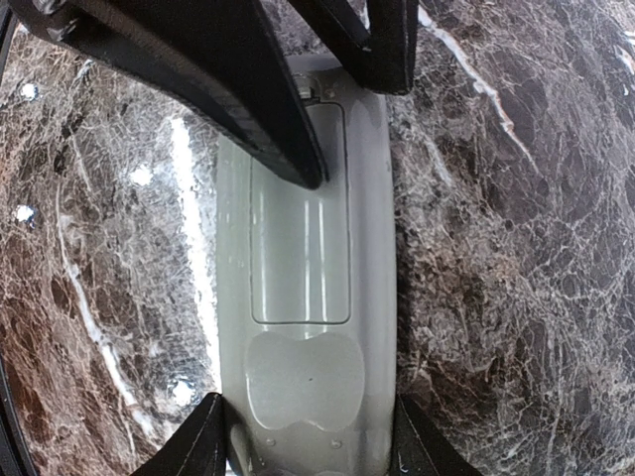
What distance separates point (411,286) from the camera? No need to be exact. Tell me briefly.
Roughly 0.10 m.
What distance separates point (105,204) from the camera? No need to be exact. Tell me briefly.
Roughly 0.11 m.
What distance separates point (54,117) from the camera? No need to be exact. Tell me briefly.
Roughly 0.12 m.
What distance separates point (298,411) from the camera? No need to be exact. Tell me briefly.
Roughly 0.08 m.
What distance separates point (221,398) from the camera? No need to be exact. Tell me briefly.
Roughly 0.09 m.
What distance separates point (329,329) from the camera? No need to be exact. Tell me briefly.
Roughly 0.08 m.
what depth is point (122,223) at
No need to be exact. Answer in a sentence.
It's about 0.11 m away.
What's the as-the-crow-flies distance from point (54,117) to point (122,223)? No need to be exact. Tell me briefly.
Around 0.07 m.
